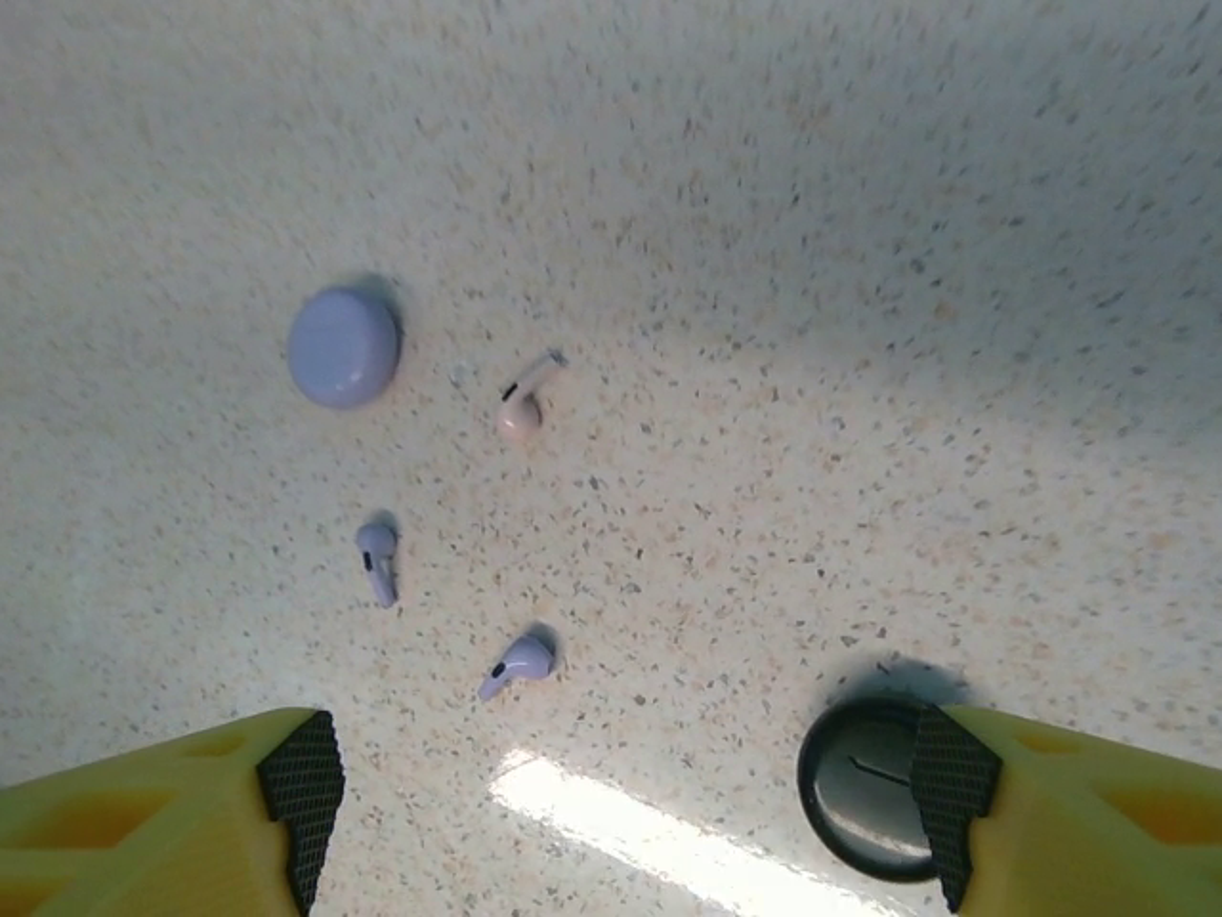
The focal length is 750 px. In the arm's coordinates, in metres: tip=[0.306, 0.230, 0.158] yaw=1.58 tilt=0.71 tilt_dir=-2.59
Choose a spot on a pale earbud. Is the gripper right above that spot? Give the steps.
Pale earbud: at (520, 415)
Spot straight below the gripper: (822, 640)
Offset right in the picture ≈ -0.099 m
Offset up in the picture ≈ 0.076 m
Picture right, in the arm's axes = (cos(yaw), sin(yaw)) = (cos(1.58), sin(1.58)) = (-0.009, 1.000)
Picture up, in the arm's axes = (-sin(yaw), cos(yaw)) = (-1.000, -0.009)
Move = offset right × picture right + offset up × picture up = -0.099 × (-0.009, 1.000) + 0.076 × (-1.000, -0.009) = (-0.075, -0.100) m
Target = tip + move = (0.306, 0.230) + (-0.075, -0.100) = (0.231, 0.130) m
Distance to move = √((-0.075)² + (-0.100)²) = 0.125 m
Lined up (within 0.02 m)? 0.125 ≥ 0.02, so no
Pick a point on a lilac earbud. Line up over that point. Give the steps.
Lilac earbud: at (527, 658)
Spot straight below the gripper: (822, 640)
Offset right in the picture ≈ -0.096 m
Offset up in the picture ≈ -0.008 m
Picture right, in the arm's axes = (cos(yaw), sin(yaw)) = (cos(1.58), sin(1.58)) = (-0.009, 1.000)
Picture up, in the arm's axes = (-sin(yaw), cos(yaw)) = (-1.000, -0.009)
Move = offset right × picture right + offset up × picture up = -0.096 × (-0.009, 1.000) + (-0.008) × (-1.000, -0.009) = (0.009, -0.096) m
Target = tip + move = (0.306, 0.230) + (0.009, -0.096) = (0.315, 0.134) m
Distance to move = √(0.009² + (-0.096)²) = 0.096 m
Lined up to begin with (within 0.02 m)? 0.096 ≥ 0.02, so no
